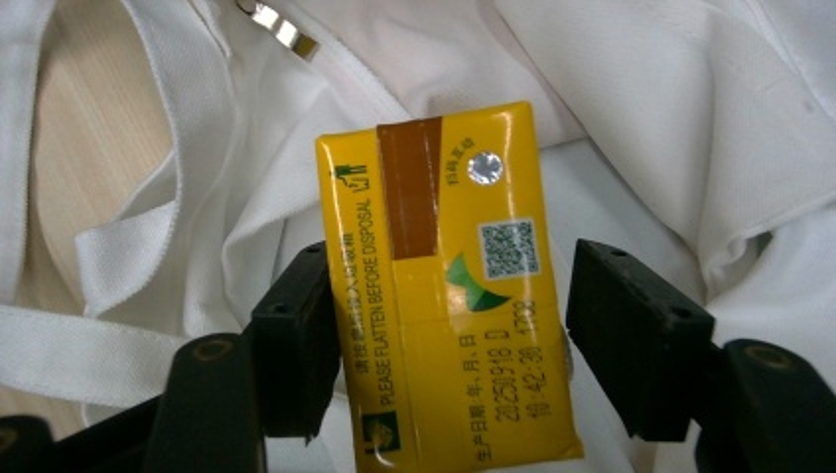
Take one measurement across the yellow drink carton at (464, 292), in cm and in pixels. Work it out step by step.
Physical size ≈ 3.7 cm
Edges: (335, 312), (553, 279)
Size in pixels = √((553 - 335)² + (312 - 279)²) = 220 px
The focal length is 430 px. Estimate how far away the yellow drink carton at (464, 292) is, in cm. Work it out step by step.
Distance = focal length × physical size / size in pixels = 430 × 3.7 / 220 = 7.2 cm
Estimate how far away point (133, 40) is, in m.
0.185
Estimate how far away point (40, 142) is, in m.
0.178
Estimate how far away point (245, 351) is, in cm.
6.3
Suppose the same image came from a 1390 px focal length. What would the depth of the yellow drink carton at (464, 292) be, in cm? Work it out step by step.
Distance = focal length × physical size / size in pixels = 1390 × 3.7 / 220 = 23.4 cm
